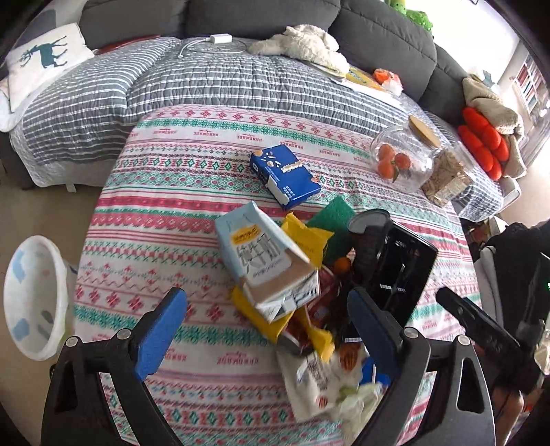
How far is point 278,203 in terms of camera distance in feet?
0.910

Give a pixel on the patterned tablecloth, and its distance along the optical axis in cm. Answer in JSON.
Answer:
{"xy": [165, 213], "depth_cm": 23.3}

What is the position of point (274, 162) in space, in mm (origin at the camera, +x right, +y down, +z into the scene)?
(8, -94, 279)

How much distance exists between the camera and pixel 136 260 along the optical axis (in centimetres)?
19.9

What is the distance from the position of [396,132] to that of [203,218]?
0.358m

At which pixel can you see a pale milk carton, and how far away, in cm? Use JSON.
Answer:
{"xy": [264, 268], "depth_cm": 14.8}

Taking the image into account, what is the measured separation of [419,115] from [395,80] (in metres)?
0.175

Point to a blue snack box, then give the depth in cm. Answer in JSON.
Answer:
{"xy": [285, 175], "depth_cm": 27.1}

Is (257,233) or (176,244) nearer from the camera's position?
(257,233)

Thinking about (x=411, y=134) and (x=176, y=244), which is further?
(x=411, y=134)

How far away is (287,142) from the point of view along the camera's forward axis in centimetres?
33.8

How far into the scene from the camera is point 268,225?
17.0 centimetres

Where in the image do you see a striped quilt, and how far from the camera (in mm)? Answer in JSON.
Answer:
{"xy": [223, 82], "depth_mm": 336}

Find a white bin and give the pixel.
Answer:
[34,294]

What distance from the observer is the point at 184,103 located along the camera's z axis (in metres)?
0.337

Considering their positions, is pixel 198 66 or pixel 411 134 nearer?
pixel 411 134

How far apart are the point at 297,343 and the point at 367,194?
269mm

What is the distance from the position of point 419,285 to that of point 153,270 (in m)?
0.301

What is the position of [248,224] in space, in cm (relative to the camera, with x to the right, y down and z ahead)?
(-1.7, -0.5, 17.5)

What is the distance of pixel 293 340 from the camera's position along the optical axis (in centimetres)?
15.9

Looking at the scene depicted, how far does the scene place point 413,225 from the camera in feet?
1.070

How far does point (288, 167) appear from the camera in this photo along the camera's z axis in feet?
0.916

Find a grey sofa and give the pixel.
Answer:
(261, 20)
